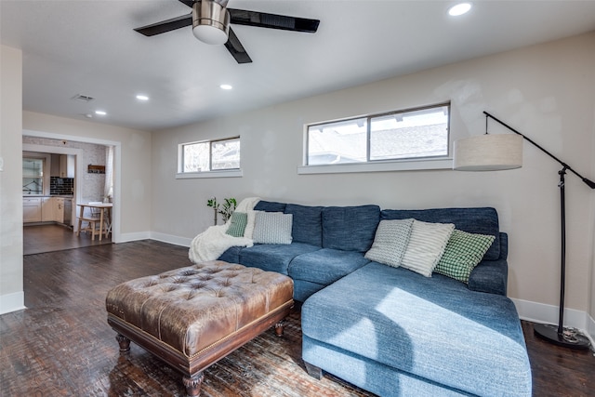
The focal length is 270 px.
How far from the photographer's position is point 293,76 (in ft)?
10.1

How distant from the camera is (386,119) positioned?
325cm

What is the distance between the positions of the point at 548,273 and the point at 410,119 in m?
1.94

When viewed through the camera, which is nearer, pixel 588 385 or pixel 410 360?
pixel 410 360

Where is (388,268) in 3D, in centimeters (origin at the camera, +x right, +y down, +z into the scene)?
(75, 58, 225)

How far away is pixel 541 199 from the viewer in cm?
238

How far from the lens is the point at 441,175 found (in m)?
2.82

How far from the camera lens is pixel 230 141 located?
191 inches

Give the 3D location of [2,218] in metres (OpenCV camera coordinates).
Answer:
(-2.73, 0.19, 2.52)

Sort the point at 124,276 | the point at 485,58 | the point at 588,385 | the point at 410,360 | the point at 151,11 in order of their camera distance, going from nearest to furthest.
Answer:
the point at 410,360 → the point at 588,385 → the point at 151,11 → the point at 485,58 → the point at 124,276

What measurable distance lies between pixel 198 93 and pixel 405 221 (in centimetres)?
306

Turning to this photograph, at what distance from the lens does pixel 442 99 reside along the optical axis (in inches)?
111

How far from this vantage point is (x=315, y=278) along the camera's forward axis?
7.81ft

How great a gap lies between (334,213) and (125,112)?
156 inches

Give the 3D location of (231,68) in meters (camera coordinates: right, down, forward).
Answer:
(-0.70, -1.39, 2.90)

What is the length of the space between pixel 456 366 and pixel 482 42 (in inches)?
100

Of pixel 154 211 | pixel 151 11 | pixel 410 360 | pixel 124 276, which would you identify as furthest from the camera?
pixel 154 211

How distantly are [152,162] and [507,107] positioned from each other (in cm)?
637

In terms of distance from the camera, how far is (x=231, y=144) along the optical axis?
4.84 metres

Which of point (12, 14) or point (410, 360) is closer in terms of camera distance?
point (410, 360)

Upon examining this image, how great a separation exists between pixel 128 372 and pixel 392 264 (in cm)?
200

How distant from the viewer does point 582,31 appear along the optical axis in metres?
2.20

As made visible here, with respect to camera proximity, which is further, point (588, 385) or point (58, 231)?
point (58, 231)
